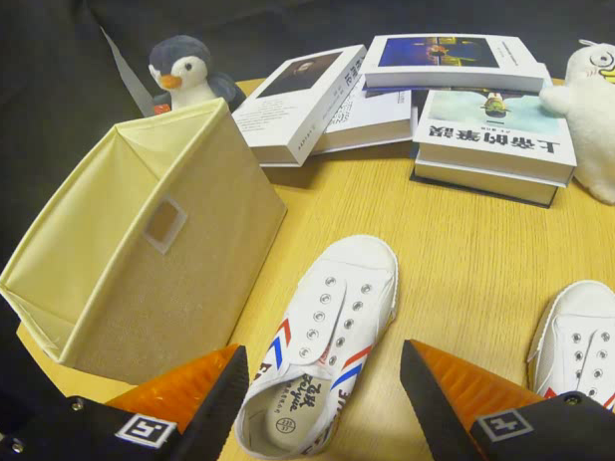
Checking: how far is the spot at pixel <169, 266> from my camera right now in metres? 0.232 metres
Tell me how far it is between the spot at pixel <506, 136> and the round wooden table at <492, 268>. (Unit: metres) 0.150 metres
What distance is the spot at pixel <215, 90> from the camera at in metres? 0.464 metres
How far off is the penguin plush from whoever took this picture in metres? 0.414 metres
depth of the beige fabric storage box at <145, 243>
(Unit: metres) 0.206 metres
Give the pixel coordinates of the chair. I'd need a view that shows the chair, and this one doesn't.
